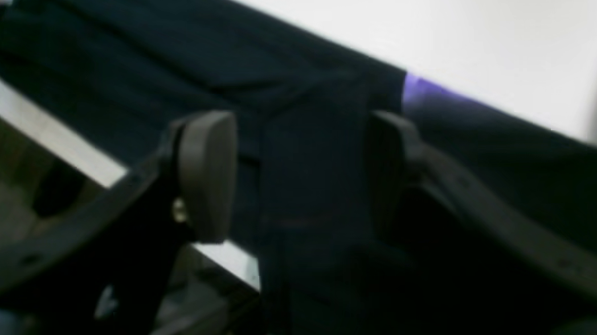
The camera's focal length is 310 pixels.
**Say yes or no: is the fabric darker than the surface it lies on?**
Yes

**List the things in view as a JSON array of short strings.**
["dark fabric", "white surface", "gripper fingers"]

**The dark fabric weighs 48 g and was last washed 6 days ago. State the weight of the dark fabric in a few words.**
48 g

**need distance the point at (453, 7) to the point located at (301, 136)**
around 16.2 cm

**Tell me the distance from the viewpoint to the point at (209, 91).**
around 29.2 cm

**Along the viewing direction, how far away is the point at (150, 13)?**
around 32.3 cm

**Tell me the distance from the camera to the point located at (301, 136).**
around 26.8 cm

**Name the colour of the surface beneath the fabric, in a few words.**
White

